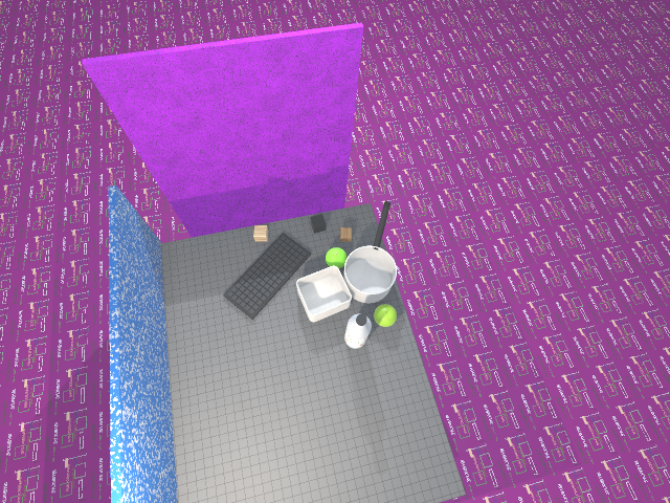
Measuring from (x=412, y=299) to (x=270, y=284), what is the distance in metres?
0.923

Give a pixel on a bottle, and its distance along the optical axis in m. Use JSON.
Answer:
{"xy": [357, 331], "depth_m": 1.126}

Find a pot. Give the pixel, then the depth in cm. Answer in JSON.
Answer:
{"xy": [371, 268], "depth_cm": 139.4}

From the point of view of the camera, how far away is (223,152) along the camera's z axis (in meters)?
1.539

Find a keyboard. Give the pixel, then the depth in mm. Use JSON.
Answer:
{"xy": [267, 276], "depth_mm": 1359}

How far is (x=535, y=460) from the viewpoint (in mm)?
1730

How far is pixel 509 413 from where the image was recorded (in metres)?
1.808

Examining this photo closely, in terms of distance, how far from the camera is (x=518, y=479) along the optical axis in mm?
1697

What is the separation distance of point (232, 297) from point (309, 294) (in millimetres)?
251

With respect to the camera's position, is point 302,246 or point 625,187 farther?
point 625,187

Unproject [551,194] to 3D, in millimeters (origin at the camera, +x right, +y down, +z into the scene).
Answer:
(1254, -331, 2327)

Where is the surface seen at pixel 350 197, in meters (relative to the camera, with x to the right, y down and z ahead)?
(0.086, -0.305, 2.271)

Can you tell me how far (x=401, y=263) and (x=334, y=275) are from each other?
808 mm

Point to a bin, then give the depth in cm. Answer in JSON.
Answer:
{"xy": [324, 293], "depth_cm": 135.0}

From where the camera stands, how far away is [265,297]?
4.343ft

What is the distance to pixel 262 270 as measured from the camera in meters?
1.363

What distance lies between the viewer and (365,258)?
1407mm

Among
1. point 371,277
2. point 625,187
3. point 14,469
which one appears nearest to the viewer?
point 371,277

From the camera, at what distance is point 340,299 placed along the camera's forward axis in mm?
1344

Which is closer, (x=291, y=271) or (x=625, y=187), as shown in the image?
(x=291, y=271)

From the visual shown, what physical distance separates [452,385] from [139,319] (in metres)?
1.389
